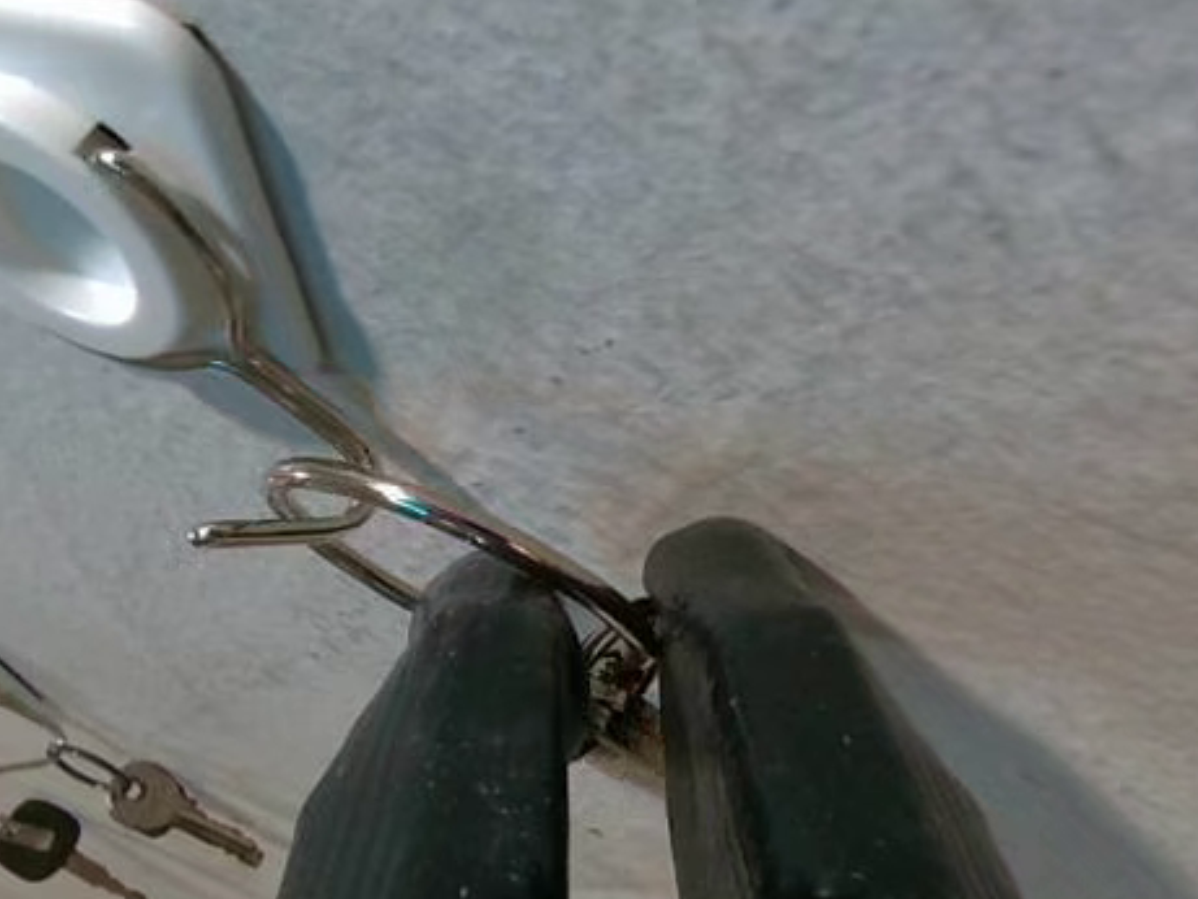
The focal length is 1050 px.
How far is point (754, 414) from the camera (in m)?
0.092
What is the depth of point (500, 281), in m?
0.091
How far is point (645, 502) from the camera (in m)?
0.109
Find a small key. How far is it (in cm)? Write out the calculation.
Location: (152, 798)
Opposite edges: (116, 782), (260, 854)
Size in pixels = √((260 − 116)² + (854 − 782)²) = 161 px
Actual size ≈ 4.9 cm
Depth = focal length × actual size ÷ size in pixels = 1050 × 4.9 ÷ 161 = 32.0 cm
